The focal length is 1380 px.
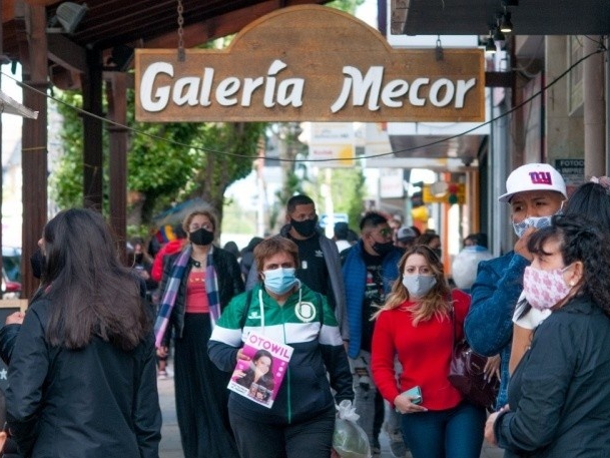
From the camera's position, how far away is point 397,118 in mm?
9911

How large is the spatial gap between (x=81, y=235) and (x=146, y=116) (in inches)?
187

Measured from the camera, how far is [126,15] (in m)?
13.2

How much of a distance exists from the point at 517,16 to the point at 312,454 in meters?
3.08

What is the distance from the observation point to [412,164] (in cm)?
3021

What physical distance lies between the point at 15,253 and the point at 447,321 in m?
19.5

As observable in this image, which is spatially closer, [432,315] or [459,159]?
[432,315]

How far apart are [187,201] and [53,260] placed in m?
19.9

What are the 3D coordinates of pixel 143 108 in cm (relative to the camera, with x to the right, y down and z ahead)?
(-115, -86, 981)

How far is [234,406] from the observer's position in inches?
290

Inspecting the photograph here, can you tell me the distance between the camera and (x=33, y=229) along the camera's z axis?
38.0 ft

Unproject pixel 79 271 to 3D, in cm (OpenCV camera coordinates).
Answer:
(-83, 16, 510)

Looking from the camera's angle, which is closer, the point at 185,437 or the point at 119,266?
the point at 119,266

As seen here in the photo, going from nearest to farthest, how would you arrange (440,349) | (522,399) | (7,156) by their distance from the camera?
(522,399)
(440,349)
(7,156)

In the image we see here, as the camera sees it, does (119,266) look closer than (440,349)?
Yes

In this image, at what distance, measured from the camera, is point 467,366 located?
7333mm

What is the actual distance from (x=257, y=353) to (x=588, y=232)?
9.63ft

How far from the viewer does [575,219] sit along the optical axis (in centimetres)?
468

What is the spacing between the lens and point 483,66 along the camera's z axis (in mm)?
9979

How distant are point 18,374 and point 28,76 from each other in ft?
23.4

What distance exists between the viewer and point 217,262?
1014 cm

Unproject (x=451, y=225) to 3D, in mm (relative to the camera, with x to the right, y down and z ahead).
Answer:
(4460, -92, 42014)

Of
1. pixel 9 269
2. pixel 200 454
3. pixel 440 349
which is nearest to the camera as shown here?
pixel 440 349
